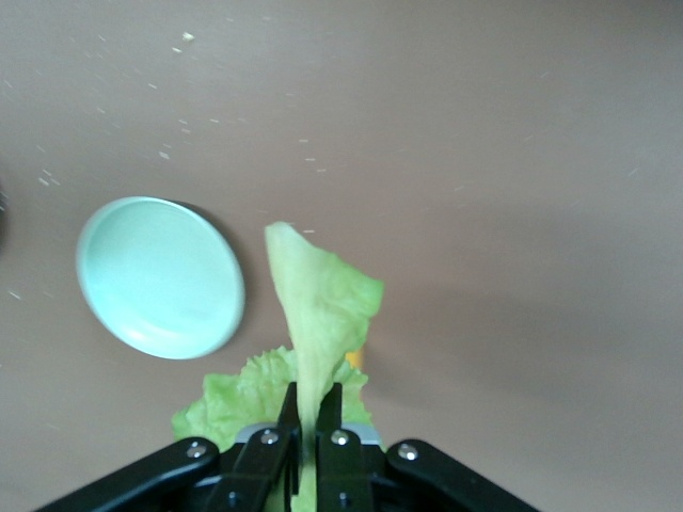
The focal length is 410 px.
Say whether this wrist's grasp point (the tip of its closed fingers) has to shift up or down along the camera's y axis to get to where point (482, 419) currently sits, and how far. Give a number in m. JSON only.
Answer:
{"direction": "down", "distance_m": 0.135}

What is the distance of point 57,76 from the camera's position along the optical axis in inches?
17.40

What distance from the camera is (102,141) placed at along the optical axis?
0.458 meters

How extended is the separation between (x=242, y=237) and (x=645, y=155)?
0.412 m

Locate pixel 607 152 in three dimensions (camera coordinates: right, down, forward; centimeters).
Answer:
(24.9, -10.0, 38.6)

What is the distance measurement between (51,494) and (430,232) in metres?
0.722

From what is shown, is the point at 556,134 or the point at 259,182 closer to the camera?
the point at 556,134

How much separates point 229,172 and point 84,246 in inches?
7.68

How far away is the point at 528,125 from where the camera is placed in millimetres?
390

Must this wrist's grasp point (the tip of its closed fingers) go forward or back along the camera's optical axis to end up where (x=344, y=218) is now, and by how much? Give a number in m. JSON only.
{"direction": "forward", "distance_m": 0.280}

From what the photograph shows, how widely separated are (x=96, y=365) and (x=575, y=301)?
60.5cm

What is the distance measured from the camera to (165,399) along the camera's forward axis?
560 mm

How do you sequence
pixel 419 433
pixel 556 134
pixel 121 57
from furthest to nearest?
pixel 419 433
pixel 121 57
pixel 556 134

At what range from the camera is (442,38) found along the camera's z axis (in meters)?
0.378

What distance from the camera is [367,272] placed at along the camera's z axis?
0.459 meters

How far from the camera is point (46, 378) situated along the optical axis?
0.581m

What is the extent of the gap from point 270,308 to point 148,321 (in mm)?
161

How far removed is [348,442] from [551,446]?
0.483m

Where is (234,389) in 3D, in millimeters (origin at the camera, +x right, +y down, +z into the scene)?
(-45, 53, 167)

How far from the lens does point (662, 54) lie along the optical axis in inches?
14.05

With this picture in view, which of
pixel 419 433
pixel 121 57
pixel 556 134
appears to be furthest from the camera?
pixel 419 433

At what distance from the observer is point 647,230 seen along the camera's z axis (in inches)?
15.85

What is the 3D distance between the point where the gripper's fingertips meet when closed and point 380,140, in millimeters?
310

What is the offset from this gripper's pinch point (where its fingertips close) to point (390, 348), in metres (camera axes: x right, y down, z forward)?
(0.064, 0.046, 0.320)

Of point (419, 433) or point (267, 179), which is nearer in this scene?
point (267, 179)

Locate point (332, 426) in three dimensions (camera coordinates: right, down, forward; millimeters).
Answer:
(-4, 52, 127)

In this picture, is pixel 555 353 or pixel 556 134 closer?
pixel 556 134
